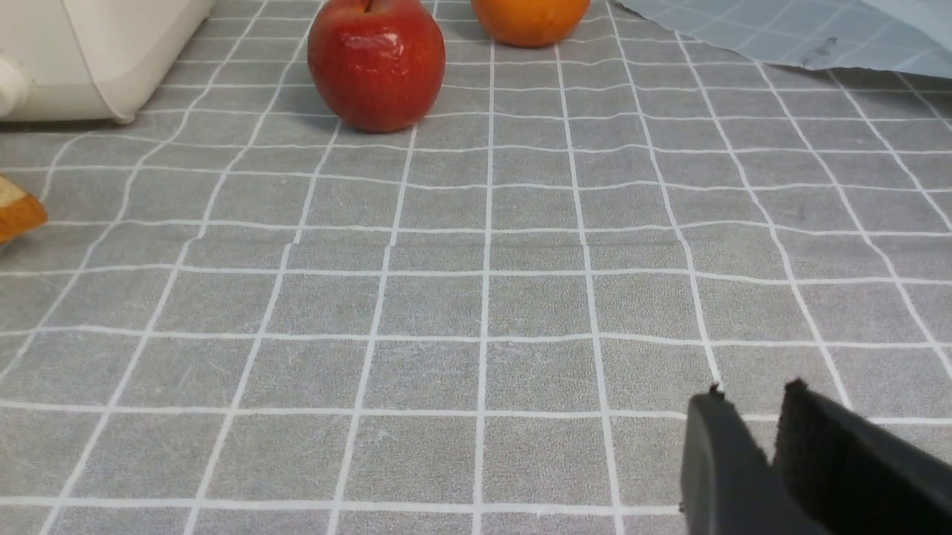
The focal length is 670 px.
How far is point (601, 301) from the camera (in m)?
0.310
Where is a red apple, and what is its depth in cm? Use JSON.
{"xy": [375, 38], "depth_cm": 36.9}
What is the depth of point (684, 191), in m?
0.375
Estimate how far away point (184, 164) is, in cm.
39.2
